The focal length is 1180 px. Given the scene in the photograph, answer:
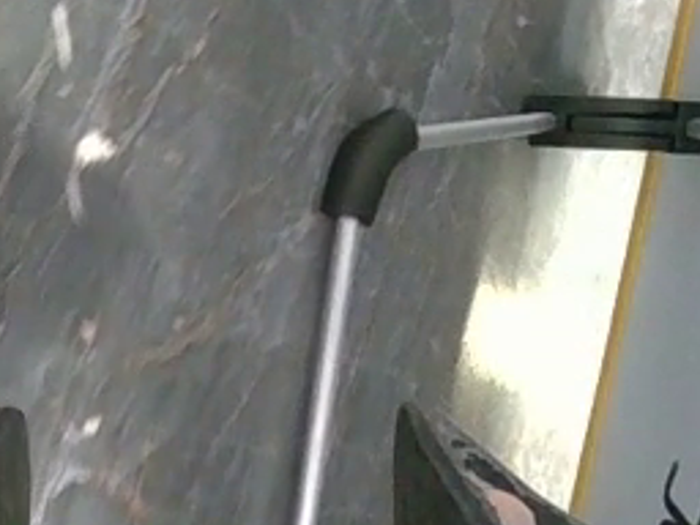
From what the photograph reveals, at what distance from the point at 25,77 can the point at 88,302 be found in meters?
0.036

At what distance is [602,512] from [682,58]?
5.03 inches

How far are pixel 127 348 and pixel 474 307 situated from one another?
0.485ft

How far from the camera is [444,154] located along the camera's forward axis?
270mm

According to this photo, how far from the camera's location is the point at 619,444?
13.36 inches

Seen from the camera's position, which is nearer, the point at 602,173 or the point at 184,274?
the point at 184,274

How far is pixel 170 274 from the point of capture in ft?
0.602

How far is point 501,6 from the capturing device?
279mm

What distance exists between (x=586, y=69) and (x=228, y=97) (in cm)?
18.5

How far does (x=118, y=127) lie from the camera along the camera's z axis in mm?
163

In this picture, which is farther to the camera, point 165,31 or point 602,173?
point 602,173

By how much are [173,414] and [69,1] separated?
74mm

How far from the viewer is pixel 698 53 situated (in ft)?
1.044

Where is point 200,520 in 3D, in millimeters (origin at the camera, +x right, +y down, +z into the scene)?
(-27, 46, 210)

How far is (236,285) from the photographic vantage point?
0.202 meters

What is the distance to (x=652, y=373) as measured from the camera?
326 mm

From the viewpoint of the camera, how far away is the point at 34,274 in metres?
0.154

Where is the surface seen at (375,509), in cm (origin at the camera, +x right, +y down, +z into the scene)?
(0.5, 5.9, 28.4)

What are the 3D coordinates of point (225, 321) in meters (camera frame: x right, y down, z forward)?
(-0.022, 0.010, 0.201)

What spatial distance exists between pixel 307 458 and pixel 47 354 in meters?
0.087
